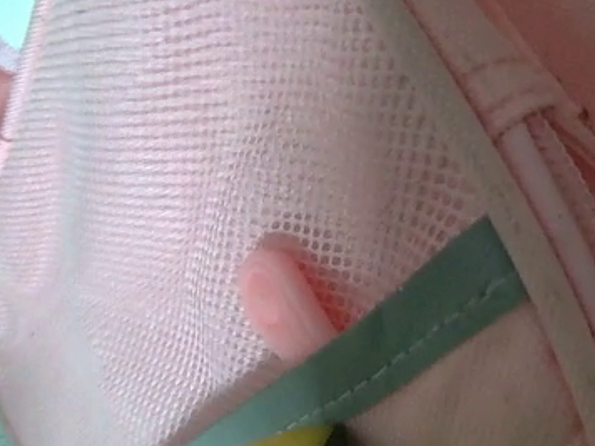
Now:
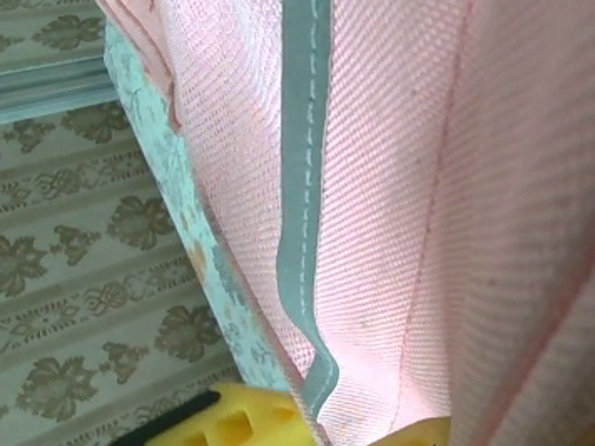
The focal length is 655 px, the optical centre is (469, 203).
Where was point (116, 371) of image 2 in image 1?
out of view
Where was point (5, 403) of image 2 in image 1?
out of view
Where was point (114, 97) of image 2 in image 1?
out of view
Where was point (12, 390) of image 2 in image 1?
out of view
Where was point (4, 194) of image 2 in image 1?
out of view
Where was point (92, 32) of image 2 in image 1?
out of view
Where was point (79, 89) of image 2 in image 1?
out of view
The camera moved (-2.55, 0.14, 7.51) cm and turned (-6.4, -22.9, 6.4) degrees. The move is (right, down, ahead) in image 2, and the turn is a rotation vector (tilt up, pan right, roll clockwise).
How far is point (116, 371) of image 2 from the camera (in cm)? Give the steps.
In image 1: out of view, so can't triangulate
Depth ≈ 70.1 cm
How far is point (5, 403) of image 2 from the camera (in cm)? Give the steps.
In image 1: out of view, so can't triangulate
Depth ≈ 64.5 cm
